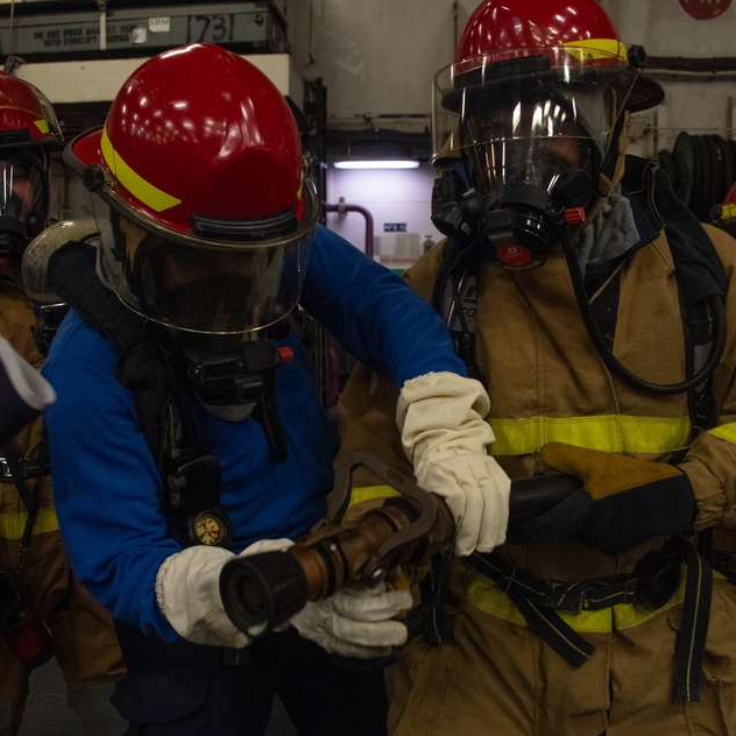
The distance between the lens and the white firefighting glove at (457, 455) is 986 millimeters.
The distance from the camera to the brown leather glove at (622, 497) comes out to 1022 millimeters.
The brown leather glove at (622, 497) is approximately 113 millimeters in width.
